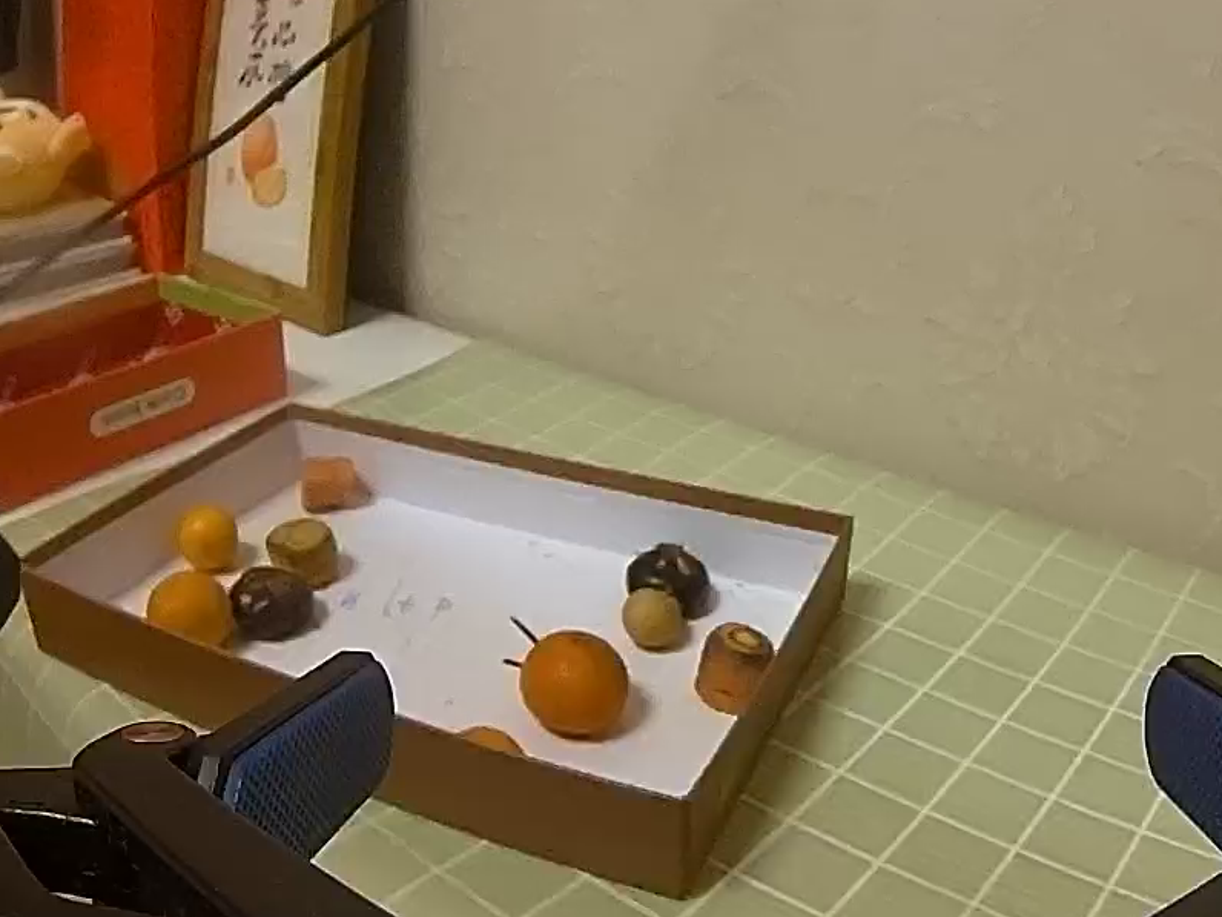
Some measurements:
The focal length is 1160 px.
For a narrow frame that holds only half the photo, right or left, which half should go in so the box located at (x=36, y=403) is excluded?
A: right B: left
A
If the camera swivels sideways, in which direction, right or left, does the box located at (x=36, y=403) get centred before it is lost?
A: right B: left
B
